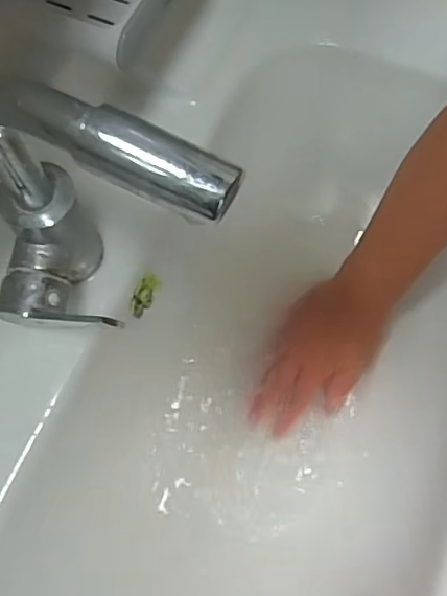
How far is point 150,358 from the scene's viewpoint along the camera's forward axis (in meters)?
0.534

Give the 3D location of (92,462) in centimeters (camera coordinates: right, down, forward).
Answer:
(-10.3, 12.6, 51.6)

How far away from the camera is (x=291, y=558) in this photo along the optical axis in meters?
0.496

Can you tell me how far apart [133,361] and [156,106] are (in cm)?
22.5

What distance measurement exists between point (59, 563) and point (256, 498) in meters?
0.156

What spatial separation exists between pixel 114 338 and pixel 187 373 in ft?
0.236

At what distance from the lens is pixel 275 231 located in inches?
20.91

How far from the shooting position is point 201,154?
22.8cm

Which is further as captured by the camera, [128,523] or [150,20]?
[128,523]

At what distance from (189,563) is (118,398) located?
0.137 m

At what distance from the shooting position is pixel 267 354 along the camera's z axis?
55.2 centimetres

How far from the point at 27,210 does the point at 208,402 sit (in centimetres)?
25.3

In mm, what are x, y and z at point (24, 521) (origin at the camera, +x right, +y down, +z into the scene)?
(-145, 158, 486)

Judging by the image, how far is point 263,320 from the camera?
0.544 m

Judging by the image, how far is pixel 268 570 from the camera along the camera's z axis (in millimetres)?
494

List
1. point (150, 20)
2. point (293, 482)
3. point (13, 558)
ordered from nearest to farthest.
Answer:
point (150, 20) → point (13, 558) → point (293, 482)

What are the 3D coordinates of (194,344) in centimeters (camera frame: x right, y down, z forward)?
(-2.4, 3.6, 54.0)

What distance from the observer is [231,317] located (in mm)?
541

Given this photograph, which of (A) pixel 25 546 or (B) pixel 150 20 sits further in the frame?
(A) pixel 25 546

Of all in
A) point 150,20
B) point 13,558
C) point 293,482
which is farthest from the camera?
point 293,482

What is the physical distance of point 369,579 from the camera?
1.537 ft

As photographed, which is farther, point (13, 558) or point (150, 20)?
point (13, 558)

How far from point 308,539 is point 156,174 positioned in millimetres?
374
